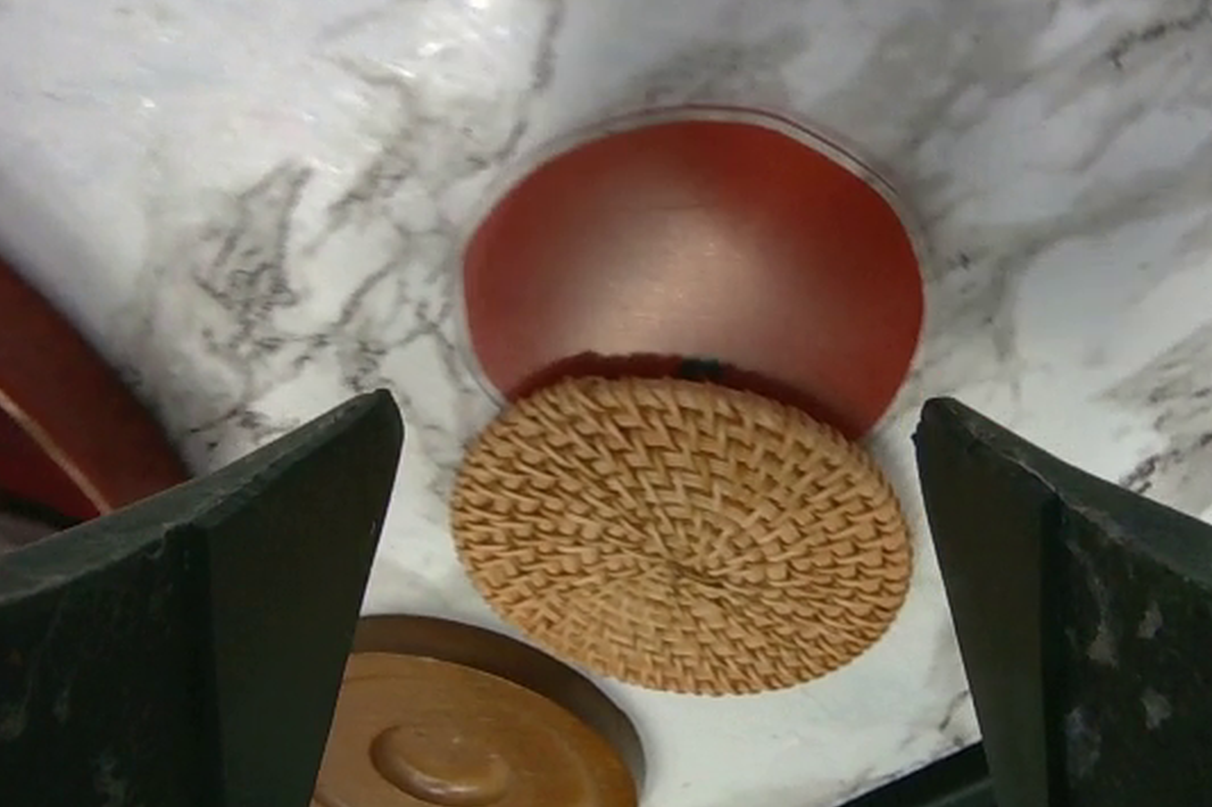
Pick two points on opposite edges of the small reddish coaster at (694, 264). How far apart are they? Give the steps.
True size ~ 8.2 cm
Edge pixels: (470, 240), (922, 287)
Size in pixels = sqrt((922 - 470)**2 + (287 - 240)**2) = 454 px
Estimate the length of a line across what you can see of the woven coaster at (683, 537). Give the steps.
True size ~ 9.9 cm
Edge pixels: (464, 458), (902, 604)
Size in pixels = sqrt((902 - 464)**2 + (604 - 458)**2) = 462 px
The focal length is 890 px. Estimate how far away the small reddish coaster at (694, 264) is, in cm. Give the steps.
Depth = focal length * true size / size in pixels = 890 * 8.2 / 454 = 16.1 cm
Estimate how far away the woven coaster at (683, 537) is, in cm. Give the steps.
Depth = focal length * true size / size in pixels = 890 * 9.9 / 462 = 19.1 cm
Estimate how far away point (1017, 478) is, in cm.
10.6
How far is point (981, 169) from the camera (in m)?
0.146
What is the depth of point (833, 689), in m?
0.221
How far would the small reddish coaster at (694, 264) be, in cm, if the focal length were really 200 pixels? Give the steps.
Depth = focal length * true size / size in pixels = 200 * 8.2 / 454 = 3.6 cm
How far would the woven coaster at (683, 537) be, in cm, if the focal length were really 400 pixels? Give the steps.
Depth = focal length * true size / size in pixels = 400 * 9.9 / 462 = 8.6 cm
